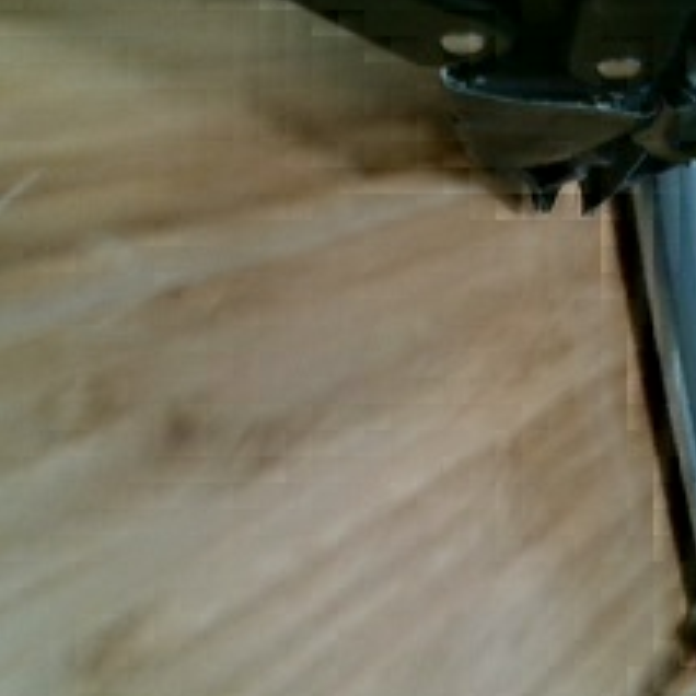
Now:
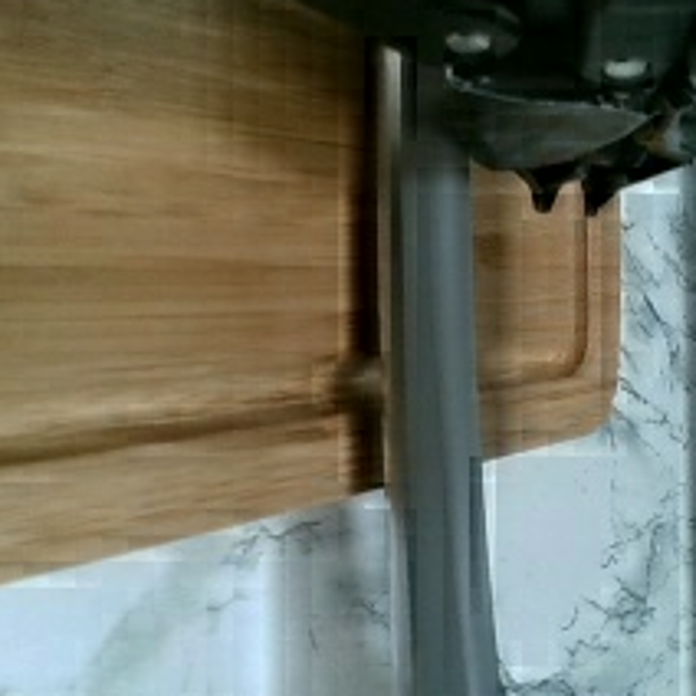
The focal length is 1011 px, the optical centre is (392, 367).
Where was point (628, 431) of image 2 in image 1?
out of view
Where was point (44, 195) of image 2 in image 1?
[520, 640]
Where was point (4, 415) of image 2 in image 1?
out of view
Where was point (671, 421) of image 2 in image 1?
out of view
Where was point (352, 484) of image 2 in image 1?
out of view
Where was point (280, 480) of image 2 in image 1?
out of view
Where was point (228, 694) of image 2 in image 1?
out of view
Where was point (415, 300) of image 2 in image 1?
out of view
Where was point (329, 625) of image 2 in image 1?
out of view
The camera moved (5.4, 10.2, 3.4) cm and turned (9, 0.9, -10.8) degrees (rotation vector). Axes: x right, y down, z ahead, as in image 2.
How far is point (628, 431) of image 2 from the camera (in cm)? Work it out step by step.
Same point in image 1: out of view, so can't triangulate
Estimated depth ≈ 29.4 cm
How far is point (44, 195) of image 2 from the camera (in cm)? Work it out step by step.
Same point in image 1: (520, 640)
Lens distortion: small
With the camera's turn undone = (520, 640) rotated by (-9, -0.9, 10.8) degrees = (439, 837)
Disparity in y = 837 - 195 = 642 px
Pixels from centre = 837 - 367 = 470 px
Depth = (focal length × move down - pixels from centre × move ahead) / disparity = (1011 × 10.2 - 470 × 3.4) / 642 = (10312.2 - 1598) / 642 = 8714.2 / 642 = 13.6 cm
